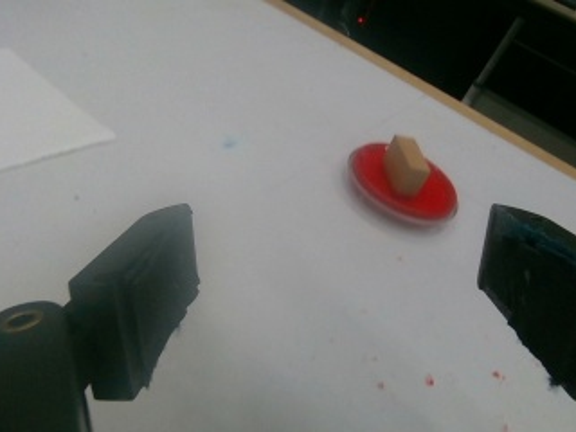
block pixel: x=405, y=164
